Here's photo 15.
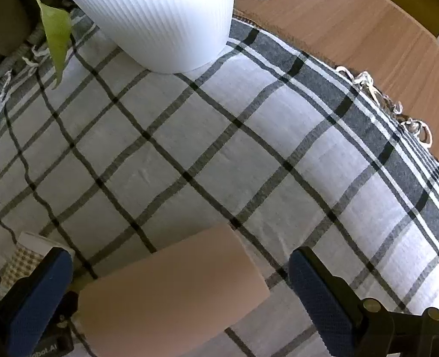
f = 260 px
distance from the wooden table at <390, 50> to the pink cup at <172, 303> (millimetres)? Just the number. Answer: 323
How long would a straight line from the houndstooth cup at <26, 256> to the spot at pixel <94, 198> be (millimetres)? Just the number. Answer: 82
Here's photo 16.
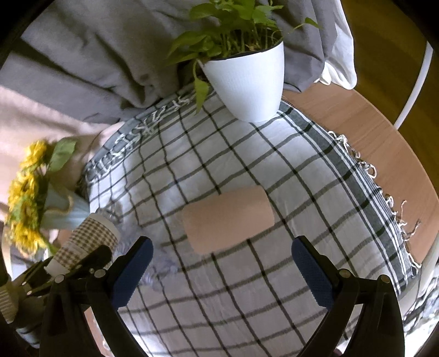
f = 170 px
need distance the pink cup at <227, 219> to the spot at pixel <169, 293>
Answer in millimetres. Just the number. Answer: 183
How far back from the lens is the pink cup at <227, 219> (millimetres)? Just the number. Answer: 199
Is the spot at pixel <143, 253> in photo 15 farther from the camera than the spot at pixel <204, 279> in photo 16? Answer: No
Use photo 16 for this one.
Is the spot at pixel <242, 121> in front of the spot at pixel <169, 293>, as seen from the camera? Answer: No
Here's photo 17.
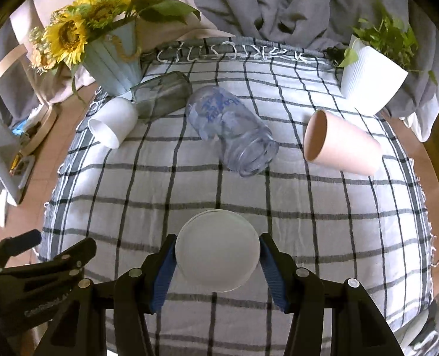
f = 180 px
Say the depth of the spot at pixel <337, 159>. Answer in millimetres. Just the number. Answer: 187
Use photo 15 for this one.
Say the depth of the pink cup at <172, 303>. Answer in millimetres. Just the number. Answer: 131
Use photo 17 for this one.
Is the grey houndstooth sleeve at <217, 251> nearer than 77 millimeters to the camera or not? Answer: No
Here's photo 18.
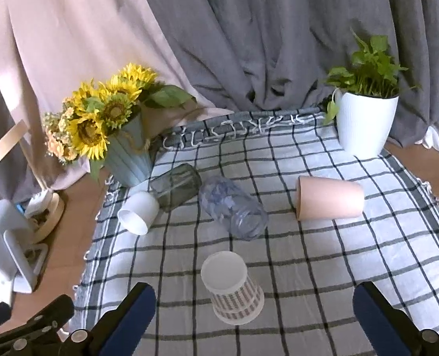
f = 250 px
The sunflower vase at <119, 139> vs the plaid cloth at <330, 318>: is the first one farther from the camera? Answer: Yes
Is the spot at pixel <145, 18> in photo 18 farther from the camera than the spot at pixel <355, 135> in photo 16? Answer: Yes
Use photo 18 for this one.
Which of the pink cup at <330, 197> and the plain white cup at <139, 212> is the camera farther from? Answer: plain white cup
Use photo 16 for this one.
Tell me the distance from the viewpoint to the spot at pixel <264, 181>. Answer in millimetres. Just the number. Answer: 266
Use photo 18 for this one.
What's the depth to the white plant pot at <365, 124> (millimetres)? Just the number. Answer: 431
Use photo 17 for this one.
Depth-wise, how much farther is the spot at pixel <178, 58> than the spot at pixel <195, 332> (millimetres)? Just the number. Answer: 246
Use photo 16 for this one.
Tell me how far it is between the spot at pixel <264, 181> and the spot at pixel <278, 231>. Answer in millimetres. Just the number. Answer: 83
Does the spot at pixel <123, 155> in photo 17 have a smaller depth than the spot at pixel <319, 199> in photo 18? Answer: Yes
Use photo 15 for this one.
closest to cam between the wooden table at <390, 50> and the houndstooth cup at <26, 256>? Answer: houndstooth cup
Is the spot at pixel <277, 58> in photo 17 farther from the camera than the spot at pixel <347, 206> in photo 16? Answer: Yes
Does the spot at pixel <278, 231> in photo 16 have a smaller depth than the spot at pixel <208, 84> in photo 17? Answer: Yes
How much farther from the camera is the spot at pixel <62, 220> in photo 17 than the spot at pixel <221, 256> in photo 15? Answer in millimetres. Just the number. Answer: 64
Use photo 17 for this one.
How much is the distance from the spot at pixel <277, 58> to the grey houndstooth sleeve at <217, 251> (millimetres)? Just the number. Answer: 468
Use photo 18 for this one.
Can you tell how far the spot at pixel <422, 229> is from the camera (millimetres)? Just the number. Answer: 311
